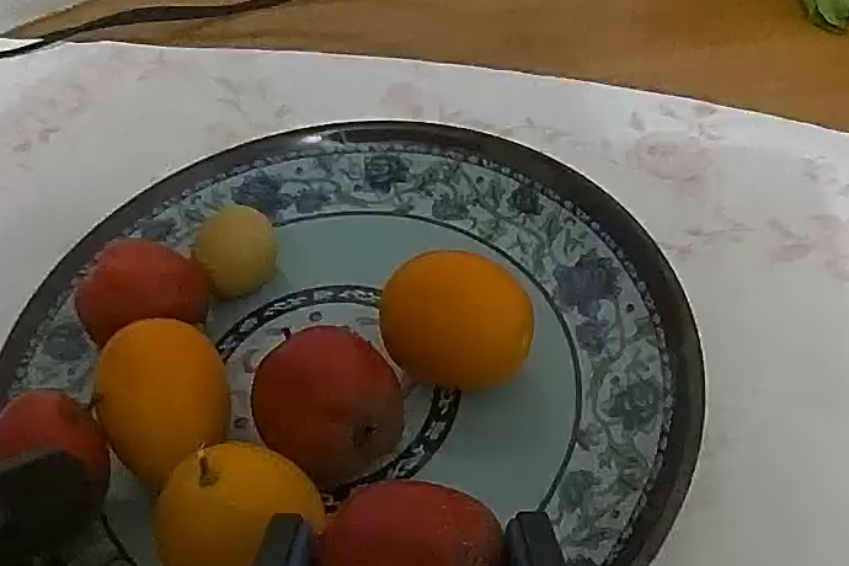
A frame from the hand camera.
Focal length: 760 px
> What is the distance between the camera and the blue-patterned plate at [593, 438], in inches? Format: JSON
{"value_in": 6.5}
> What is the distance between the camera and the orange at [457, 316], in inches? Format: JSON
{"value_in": 6.3}
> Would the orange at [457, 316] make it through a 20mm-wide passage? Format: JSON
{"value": false}
